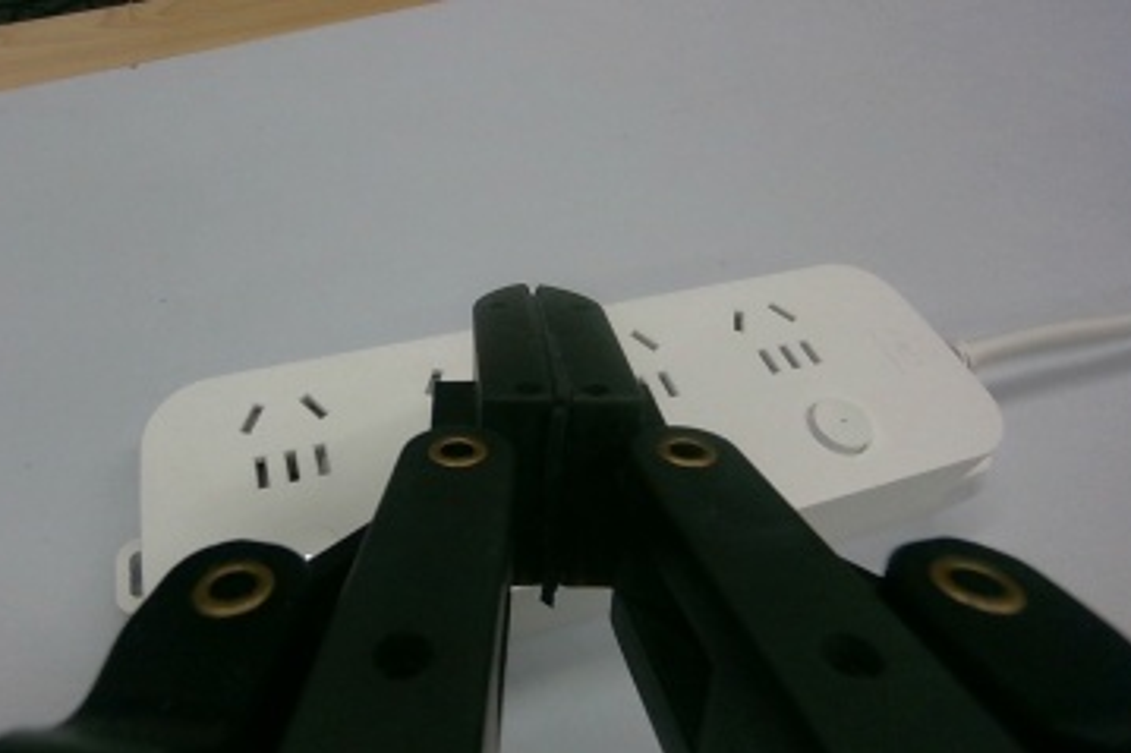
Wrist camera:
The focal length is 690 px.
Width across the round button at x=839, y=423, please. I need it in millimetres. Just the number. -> 15
